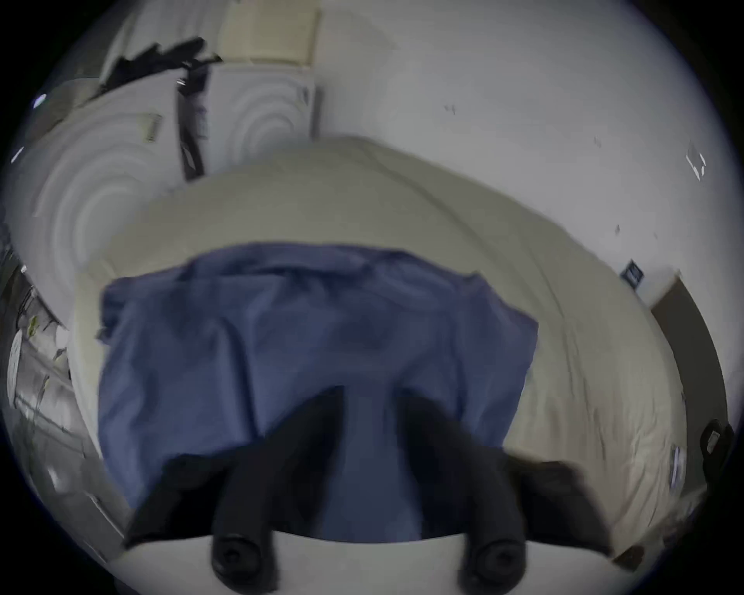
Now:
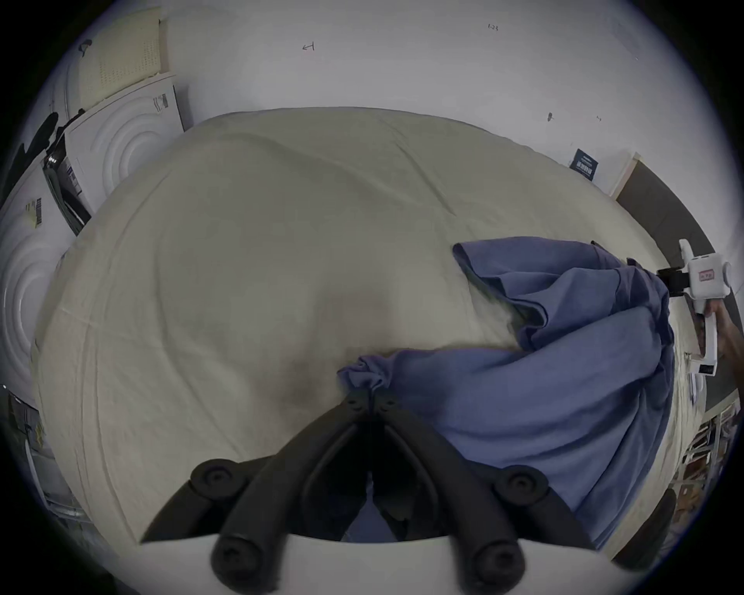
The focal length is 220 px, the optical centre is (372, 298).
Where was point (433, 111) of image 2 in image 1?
[529, 201]
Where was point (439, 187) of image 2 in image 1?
[558, 297]
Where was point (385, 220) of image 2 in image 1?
[542, 318]
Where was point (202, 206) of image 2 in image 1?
[421, 249]
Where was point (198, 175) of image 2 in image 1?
[388, 205]
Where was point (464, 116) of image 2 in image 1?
[551, 213]
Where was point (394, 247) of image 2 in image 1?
[548, 338]
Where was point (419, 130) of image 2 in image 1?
[531, 229]
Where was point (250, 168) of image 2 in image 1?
[443, 228]
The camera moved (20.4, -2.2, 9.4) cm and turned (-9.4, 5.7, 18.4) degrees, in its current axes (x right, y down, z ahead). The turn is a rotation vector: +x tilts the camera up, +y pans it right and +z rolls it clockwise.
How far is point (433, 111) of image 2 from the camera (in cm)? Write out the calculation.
In image 1: (529, 201)
Lens distortion: too large to triangulate
Depth ≈ 61.4 cm
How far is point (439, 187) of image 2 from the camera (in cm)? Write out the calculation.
In image 1: (558, 297)
Lens distortion: too large to triangulate
Depth ≈ 23.5 cm
